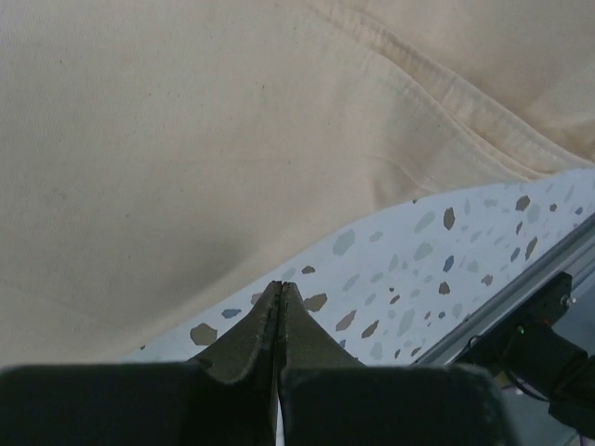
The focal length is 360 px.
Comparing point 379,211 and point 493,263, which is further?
point 493,263

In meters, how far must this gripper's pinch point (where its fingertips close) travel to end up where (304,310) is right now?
0.040

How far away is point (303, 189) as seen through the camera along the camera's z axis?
0.191 m

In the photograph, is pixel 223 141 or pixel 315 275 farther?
pixel 315 275

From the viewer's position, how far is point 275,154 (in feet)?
0.567

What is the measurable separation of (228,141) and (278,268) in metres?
0.094

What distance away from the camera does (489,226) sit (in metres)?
0.320

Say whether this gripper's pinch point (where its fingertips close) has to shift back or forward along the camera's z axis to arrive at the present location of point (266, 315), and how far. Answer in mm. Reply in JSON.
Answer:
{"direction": "back", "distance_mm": 44}

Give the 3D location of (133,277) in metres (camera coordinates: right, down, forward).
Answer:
(-0.076, 0.023, 0.161)

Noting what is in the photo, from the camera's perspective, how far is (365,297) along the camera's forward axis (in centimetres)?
27.6

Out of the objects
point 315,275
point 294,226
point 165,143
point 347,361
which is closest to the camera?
point 347,361

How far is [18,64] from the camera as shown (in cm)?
11.8

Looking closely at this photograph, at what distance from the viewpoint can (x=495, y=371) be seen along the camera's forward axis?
403 mm

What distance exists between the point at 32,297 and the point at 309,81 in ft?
0.486

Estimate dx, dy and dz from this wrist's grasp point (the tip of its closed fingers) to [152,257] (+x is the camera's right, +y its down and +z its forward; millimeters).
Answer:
(-60, -10, 14)

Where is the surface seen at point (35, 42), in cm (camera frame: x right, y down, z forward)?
(-8.8, -6.1, 11.8)

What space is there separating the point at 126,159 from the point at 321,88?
0.092m

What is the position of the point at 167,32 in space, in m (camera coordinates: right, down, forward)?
(-0.049, -0.071, 0.131)

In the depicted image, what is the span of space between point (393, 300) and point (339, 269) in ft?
0.234

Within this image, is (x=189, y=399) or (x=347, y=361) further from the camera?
(x=347, y=361)

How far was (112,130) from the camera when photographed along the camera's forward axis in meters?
0.134

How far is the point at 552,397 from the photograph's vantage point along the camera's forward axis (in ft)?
1.140

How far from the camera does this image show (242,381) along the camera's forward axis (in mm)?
45

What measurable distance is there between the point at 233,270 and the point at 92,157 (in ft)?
0.287

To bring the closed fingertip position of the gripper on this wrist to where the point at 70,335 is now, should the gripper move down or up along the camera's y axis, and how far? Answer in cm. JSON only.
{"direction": "down", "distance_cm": 2.4}

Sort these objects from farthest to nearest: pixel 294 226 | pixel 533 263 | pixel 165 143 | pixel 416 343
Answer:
pixel 533 263, pixel 416 343, pixel 294 226, pixel 165 143

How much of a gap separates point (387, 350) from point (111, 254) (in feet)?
0.806
